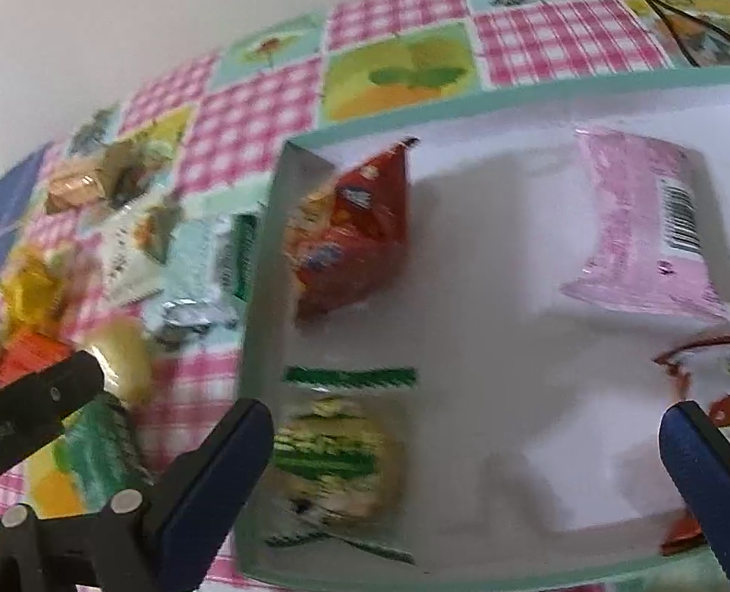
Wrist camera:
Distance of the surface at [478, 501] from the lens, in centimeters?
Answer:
16.5
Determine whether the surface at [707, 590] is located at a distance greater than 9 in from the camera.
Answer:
No.
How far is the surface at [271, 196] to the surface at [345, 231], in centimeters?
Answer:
8.0
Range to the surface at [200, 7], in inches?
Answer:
15.6
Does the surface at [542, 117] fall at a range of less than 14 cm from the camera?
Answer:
No.
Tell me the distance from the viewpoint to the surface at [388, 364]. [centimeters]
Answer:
20.5
